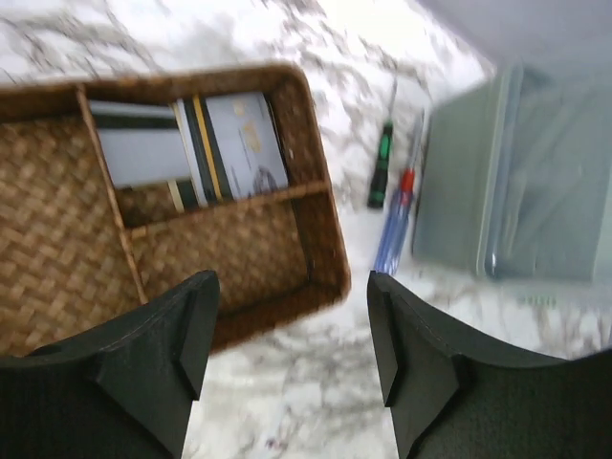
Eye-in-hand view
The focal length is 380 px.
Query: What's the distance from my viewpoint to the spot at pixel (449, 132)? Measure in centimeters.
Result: 40.0 cm.
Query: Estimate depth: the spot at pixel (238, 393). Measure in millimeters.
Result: 349 mm.
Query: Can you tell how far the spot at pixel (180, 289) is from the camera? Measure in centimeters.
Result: 12.2 cm.
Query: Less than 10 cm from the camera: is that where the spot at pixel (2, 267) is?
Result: Nope.
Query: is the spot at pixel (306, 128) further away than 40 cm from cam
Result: Nope.
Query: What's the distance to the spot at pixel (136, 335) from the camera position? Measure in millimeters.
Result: 84 mm.
